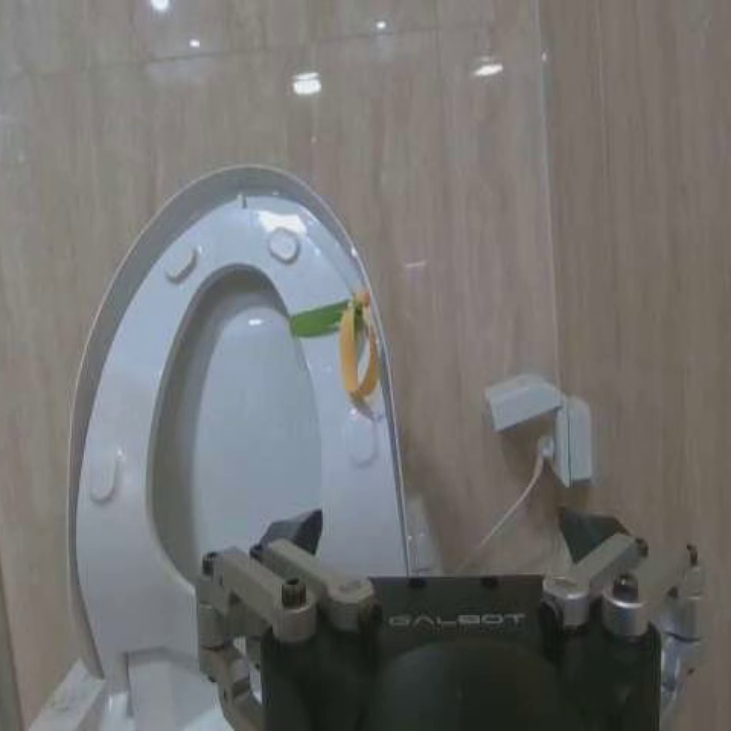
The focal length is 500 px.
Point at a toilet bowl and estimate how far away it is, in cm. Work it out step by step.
Location: (221, 427)
Opposite edges: (72, 438), (399, 479)
Size in pixels = sqrt((399 - 72)**2 + (479 - 438)**2) = 330 px
Actual size ~ 37.7 cm
Distance = focal length * actual size / size in pixels = 500 * 37.7 / 330 = 57.1 cm
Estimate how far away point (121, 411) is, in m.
0.570
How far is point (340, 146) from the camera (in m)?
0.883
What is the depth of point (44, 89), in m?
0.894
